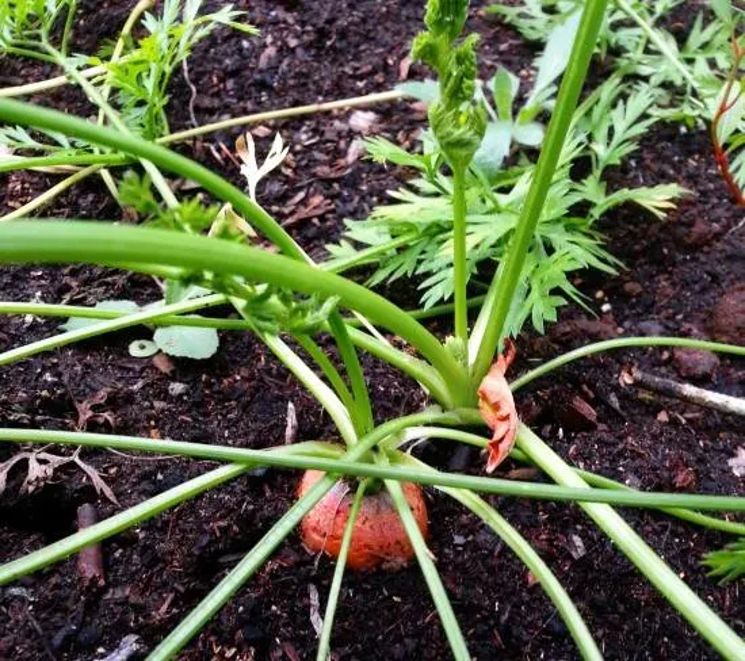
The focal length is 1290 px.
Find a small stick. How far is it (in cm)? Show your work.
Position in the image: (90, 551)
Edges: (86, 503), (94, 585)
Size in pixels = √((94 - 86)² + (585 - 503)²) = 82 px
Real size ≈ 2.6 cm
Depth = focal length · real size / size in pixels = 1290 · 2.6 / 82 = 40.9 cm
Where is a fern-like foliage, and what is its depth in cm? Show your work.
Position in the image: (504, 207)
Edges: (333, 256), (677, 186)
Size in pixels = √((677 - 333)² + (256 - 186)²) = 351 px
Real size ≈ 12.6 cm
Depth = focal length · real size / size in pixels = 1290 · 12.6 / 351 = 46.3 cm
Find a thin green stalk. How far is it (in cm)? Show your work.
Position in the image: (461, 259)
Edges: (458, 167), (466, 367)
Size in pixels = √((466 - 458)² + (367 - 167)²) = 200 px
Real size ≈ 6.3 cm
Depth = focal length · real size / size in pixels = 1290 · 6.3 / 200 = 40.6 cm
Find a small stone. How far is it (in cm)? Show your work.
Position in the image: (695, 363)
Edges: (673, 358), (715, 367)
Size in pixels = √((715 - 673)² + (367 - 358)²) = 43 px
Real size ≈ 1.5 cm
Depth = focal length · real size / size in pixels = 1290 · 1.5 / 43 = 45.0 cm
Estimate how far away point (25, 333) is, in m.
0.468
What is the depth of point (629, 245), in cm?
49.5
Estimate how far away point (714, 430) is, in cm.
44.3
